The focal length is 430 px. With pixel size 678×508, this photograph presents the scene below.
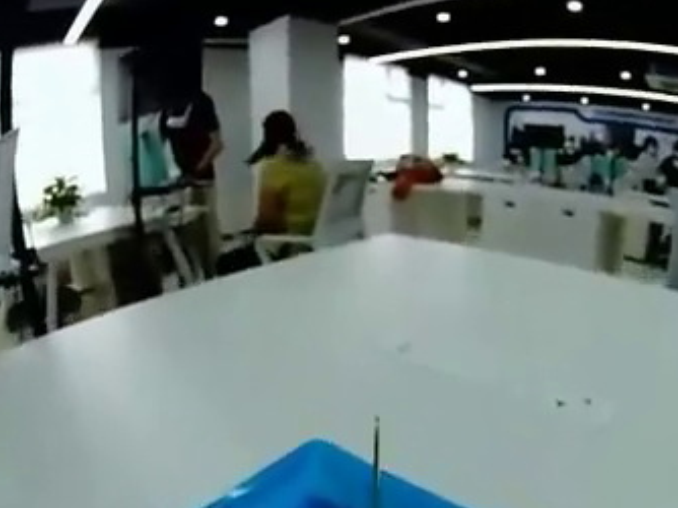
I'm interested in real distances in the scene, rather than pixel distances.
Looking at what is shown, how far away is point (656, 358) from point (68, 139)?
15.349 ft

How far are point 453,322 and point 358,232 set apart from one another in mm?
1567

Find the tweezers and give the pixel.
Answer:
(376, 470)

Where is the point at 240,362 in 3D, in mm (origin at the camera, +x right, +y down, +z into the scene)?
(-120, 129, 498)

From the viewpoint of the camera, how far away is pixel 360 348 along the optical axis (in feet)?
1.71

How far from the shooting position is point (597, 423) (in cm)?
33.2

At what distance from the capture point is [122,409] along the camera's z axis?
39.6 centimetres

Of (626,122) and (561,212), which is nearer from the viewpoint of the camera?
(561,212)

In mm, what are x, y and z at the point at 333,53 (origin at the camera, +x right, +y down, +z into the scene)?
(-81, -2158, 4271)

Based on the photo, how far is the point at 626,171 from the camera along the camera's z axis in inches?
164.51

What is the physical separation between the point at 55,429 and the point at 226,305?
36.9 centimetres

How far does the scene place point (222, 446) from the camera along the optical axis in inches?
13.52

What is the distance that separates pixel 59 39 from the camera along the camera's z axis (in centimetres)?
330.5

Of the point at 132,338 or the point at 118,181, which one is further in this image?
the point at 118,181

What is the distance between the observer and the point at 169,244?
7.381ft

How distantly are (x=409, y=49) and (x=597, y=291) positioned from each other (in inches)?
204.57

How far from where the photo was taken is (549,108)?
5.04 meters

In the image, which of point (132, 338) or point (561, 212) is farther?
point (561, 212)
